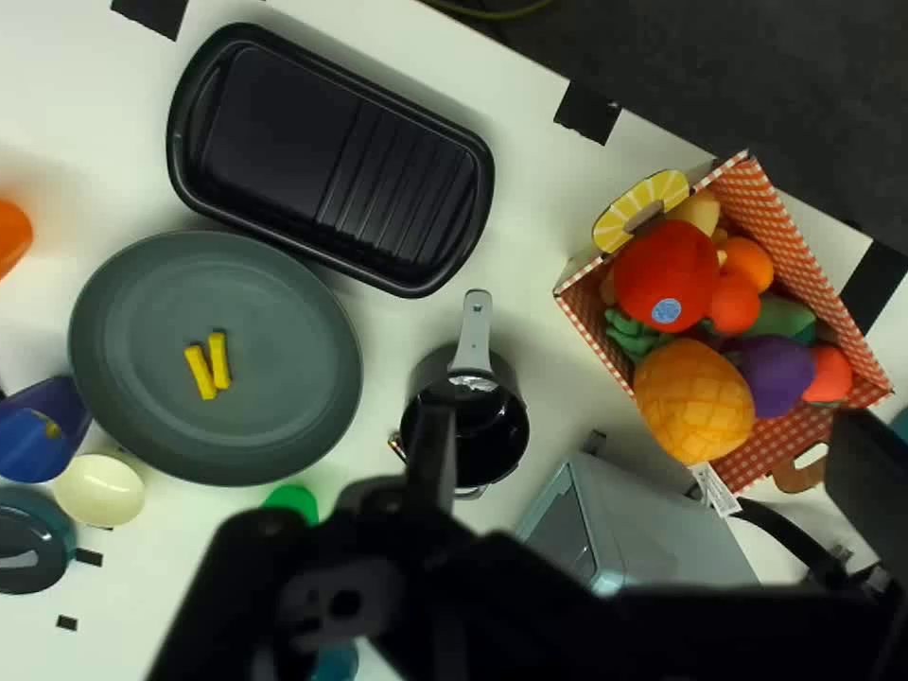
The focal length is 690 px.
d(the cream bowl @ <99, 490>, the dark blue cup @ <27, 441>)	10cm
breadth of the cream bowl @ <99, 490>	8cm
